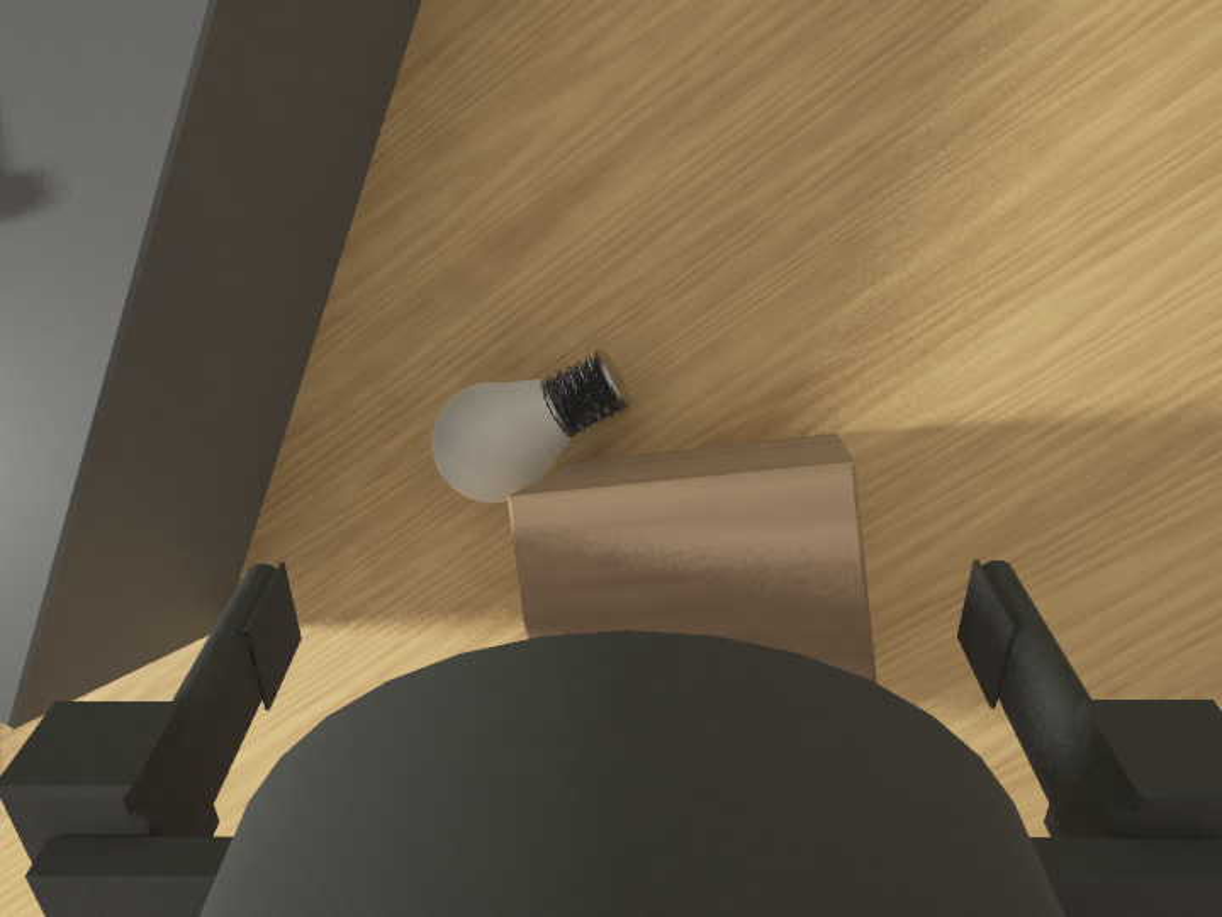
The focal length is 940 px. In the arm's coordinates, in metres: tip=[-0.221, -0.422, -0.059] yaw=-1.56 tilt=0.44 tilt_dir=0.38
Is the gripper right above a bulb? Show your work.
Bulb: pixel (521, 427)
Where the gripper would land: (629, 595)
Offset right in the picture ≈ -0.028 m
Offset up in the picture ≈ 0.024 m
Picture right, in the arm's axes = (cos(yaw), sin(yaw)) = (cos(-1.56), sin(-1.56)) = (0.011, -1.000)
Picture up, in the arm's axes = (-sin(yaw), cos(yaw)) = (1.000, 0.011)
Move = offset right * picture right + offset up * picture up = -0.028 * (0.011, -1.000) + 0.024 * (1.000, 0.011) = (0.024, 0.028) m
New position = tip + move = (-0.221, -0.422) + (0.024, 0.028) = (-0.197, -0.394) m
Distance to move = sqrt(0.024^2 + 0.028^2) = 0.037 m
Lined up (within 0.02 m)? 0.037 >= 0.02, so no
